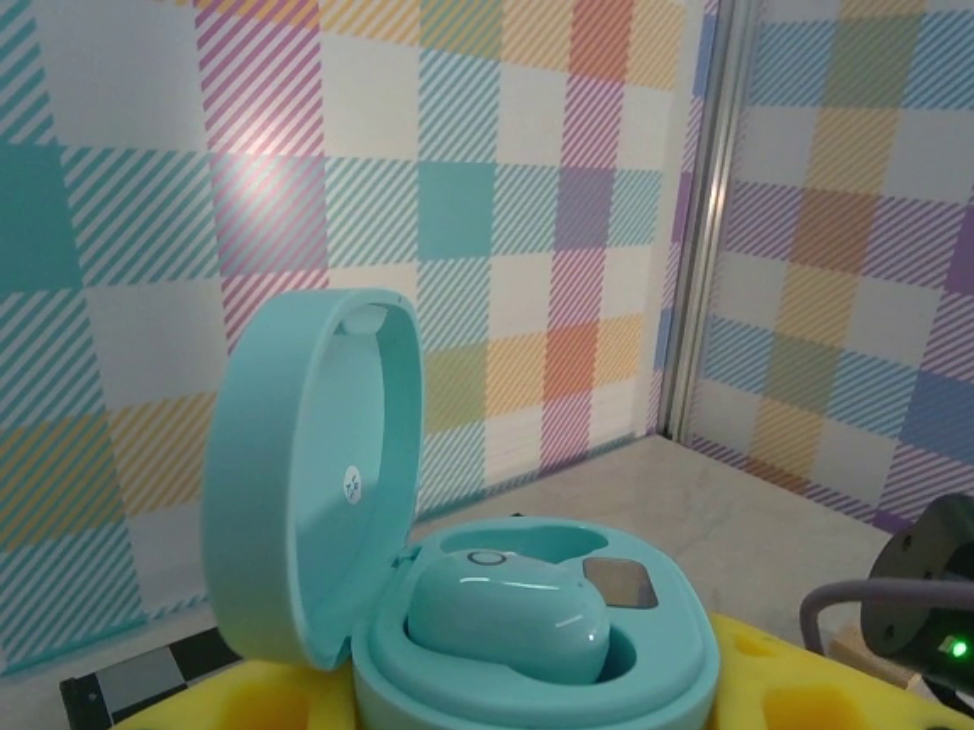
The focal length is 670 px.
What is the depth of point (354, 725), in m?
0.062
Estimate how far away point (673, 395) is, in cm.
95.0
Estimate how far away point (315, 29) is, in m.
0.485
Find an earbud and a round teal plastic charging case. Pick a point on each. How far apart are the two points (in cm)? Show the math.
Earbud: pixel (529, 613), depth ≈ 6.2 cm
Round teal plastic charging case: pixel (495, 727), depth ≈ 5.5 cm
Difference in the image plane ≈ 0.8 cm
Depth difference = 6.2 − 5.5 = 0.7 cm
Distance = √(difference in the image plane² + depth difference²) = √(0.8² + 0.7²) = 1.1 cm
